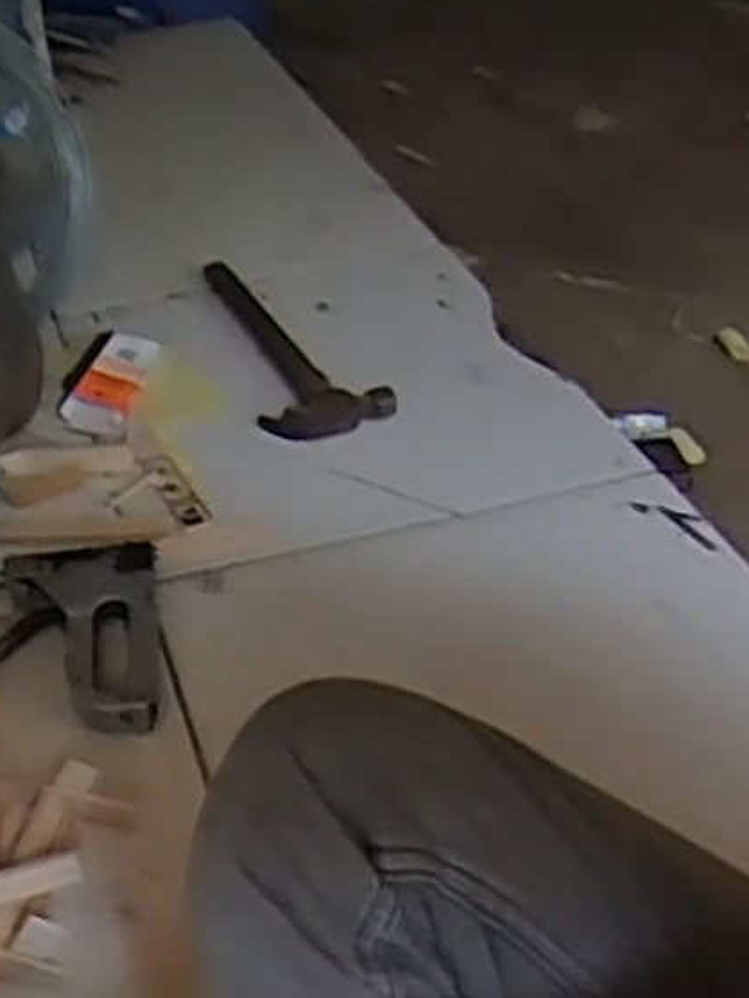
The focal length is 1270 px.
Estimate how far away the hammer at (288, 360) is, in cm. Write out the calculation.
Edge pixels: (202, 268), (395, 412)
Real size across the view ≈ 21.5 cm
Size in pixels = √((395 - 202)² + (412 - 268)²) = 241 px
Depth = focal length · real size / size in pixels = 1270 · 21.5 / 241 = 113.3 cm
